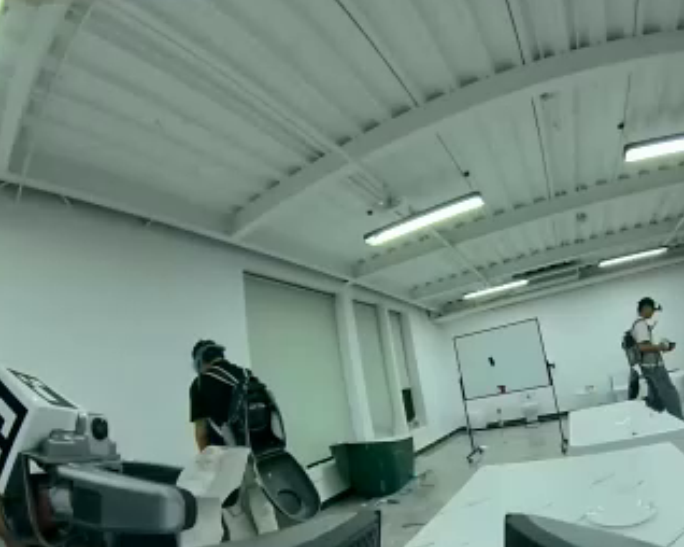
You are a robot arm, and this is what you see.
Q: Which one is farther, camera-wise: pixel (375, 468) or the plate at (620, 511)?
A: pixel (375, 468)
